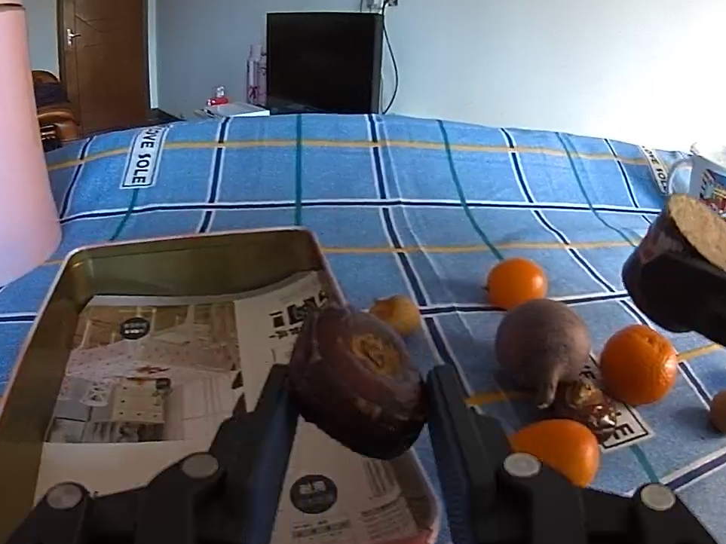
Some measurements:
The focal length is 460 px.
Which half of the photo would you search to find the purple round fruit @ x=540, y=341, right or left?

right

To approach the purple round fruit @ x=540, y=341 from the side away from the dark brown round fruit @ x=355, y=384, do I come in from the right or left, in the camera view?

right

